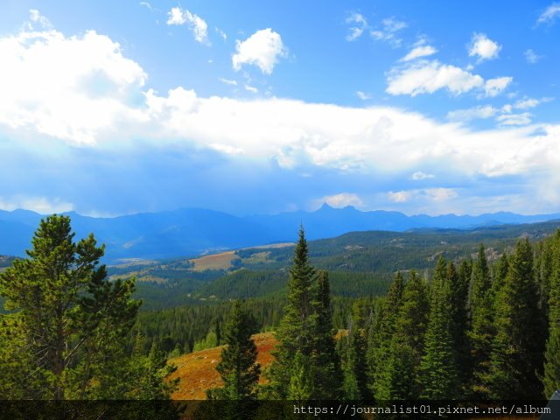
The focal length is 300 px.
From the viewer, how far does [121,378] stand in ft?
51.9

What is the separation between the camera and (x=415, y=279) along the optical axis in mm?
41312

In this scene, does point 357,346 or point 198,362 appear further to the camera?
point 198,362

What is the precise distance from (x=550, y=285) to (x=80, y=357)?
56.7 meters

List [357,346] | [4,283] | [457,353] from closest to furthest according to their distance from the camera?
1. [4,283]
2. [457,353]
3. [357,346]

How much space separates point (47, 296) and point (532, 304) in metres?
45.7

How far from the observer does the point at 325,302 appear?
123 ft

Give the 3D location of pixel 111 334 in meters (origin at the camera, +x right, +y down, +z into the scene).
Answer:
(-9.20, 6.81, 16.34)

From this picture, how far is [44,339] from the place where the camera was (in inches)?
617

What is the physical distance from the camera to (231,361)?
107 ft

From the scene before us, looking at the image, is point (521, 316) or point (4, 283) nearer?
point (4, 283)

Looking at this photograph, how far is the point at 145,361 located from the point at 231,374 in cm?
1804

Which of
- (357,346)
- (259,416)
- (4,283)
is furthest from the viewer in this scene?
(357,346)

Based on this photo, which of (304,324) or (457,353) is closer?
(304,324)

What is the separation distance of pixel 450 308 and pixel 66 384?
145ft

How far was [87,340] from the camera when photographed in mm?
16094

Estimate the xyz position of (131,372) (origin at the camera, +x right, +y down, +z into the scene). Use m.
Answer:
(-7.97, 8.72, 16.08)

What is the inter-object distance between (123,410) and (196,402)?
38.3 meters

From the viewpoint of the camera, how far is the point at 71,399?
48.6 feet

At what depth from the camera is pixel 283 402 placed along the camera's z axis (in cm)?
2180

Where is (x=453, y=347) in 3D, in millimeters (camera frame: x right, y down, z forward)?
(22524, 17872, 38812)

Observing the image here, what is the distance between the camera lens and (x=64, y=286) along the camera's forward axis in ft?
51.3

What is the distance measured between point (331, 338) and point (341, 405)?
7.82 meters
